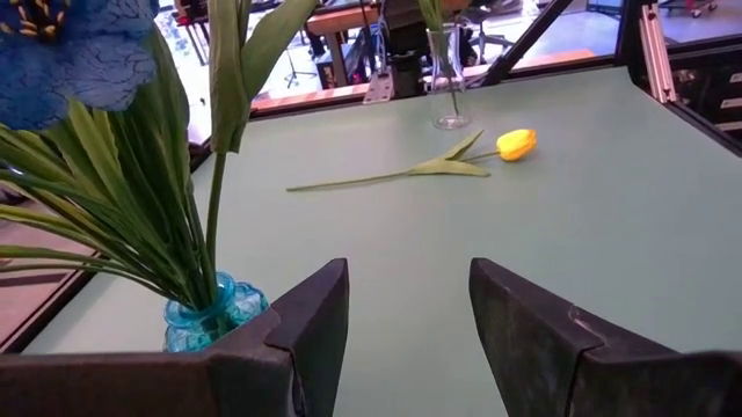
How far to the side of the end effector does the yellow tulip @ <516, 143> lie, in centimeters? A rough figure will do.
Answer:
The lateral shift required before the jaws line up with the yellow tulip @ <516, 143> is 16 cm right.
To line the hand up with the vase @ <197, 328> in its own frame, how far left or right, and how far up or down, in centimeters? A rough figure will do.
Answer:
The sideways and vertical offset from the gripper's axis to the vase @ <197, 328> is 10 cm left and 6 cm down.
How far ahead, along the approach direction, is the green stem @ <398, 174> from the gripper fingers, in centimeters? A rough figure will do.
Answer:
Projected onto the approach axis, the distance from the fingertips to the green stem @ <398, 174> comes to 38 cm.
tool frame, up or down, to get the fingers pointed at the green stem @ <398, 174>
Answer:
For pointing at the green stem @ <398, 174>, the required vertical shift in the gripper's frame is down.
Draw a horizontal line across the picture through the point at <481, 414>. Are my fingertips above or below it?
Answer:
The fingertips appear above the point at <481, 414> in the picture.
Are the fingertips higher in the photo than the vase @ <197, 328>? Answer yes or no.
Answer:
Yes.
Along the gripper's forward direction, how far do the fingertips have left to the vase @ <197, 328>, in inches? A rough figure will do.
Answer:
The forward offset of the vase @ <197, 328> from the gripper's fingertips along the tool axis is 2 in.
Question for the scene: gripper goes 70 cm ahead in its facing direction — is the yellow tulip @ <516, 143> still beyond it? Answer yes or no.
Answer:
no
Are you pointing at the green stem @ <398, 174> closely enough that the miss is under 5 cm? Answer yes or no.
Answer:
no
